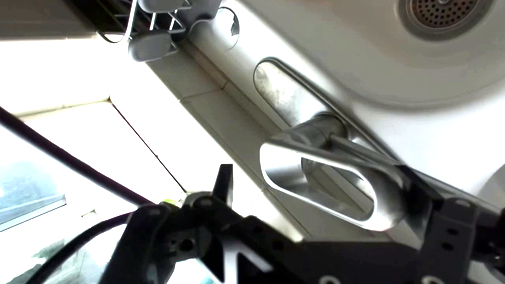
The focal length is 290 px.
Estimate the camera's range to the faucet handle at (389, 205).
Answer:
158 millimetres.
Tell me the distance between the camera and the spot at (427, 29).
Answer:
274 millimetres.
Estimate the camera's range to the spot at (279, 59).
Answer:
355 millimetres.
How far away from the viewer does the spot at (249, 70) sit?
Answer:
387 millimetres.
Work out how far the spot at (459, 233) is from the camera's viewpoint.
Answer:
90 millimetres.
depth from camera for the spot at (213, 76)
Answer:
424 millimetres.
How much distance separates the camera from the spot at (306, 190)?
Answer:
245 millimetres.
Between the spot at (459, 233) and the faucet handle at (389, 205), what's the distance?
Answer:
69 millimetres.
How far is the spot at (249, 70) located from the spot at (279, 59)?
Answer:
50 millimetres.
